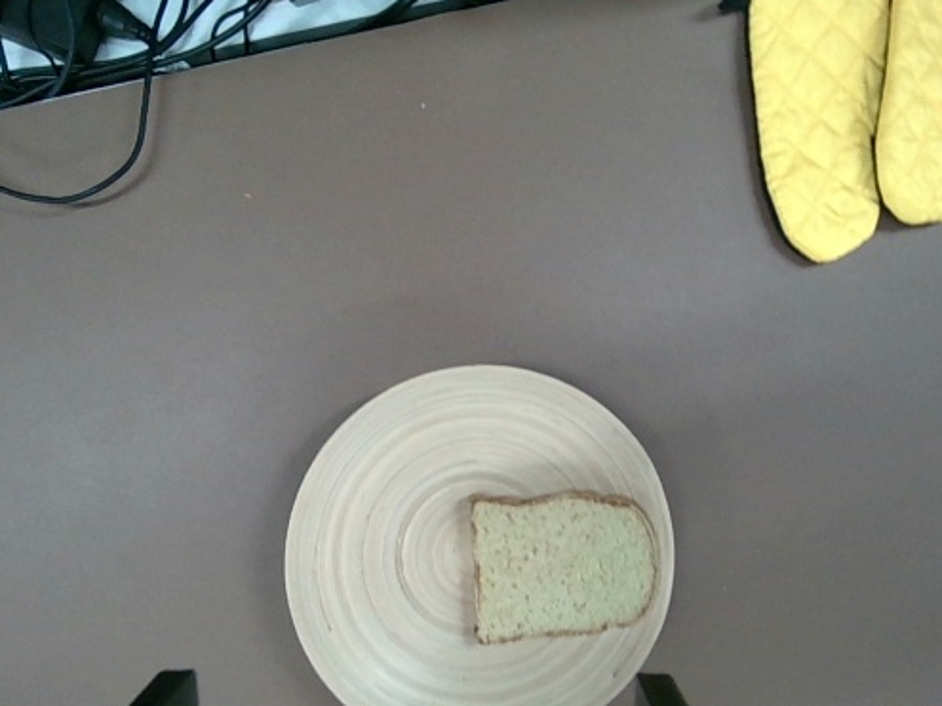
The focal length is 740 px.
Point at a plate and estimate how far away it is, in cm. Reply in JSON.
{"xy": [377, 568], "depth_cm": 57.8}
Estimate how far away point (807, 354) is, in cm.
63.5
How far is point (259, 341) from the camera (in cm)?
57.6
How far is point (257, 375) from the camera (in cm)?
57.7
